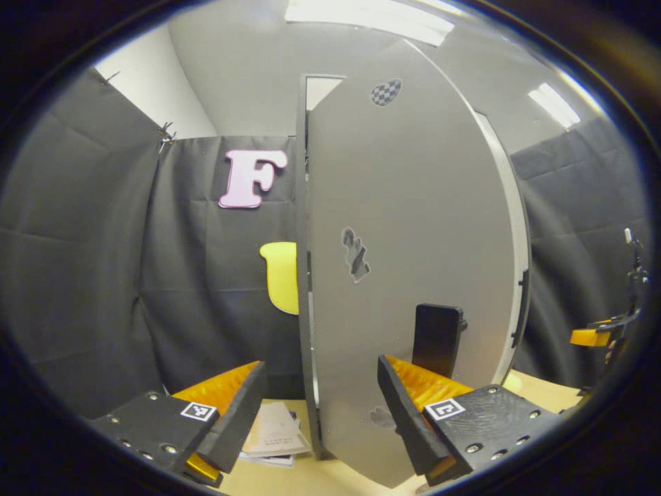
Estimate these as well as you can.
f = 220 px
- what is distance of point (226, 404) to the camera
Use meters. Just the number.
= 0.073
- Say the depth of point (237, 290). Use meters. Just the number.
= 0.844
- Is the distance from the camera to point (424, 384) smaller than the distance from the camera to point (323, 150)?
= Yep.
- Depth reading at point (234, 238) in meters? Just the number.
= 0.895
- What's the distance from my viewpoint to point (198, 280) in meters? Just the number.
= 0.788
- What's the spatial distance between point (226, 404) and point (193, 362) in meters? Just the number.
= 0.919
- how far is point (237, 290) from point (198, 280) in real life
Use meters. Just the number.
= 0.175
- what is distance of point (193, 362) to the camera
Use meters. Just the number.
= 0.675
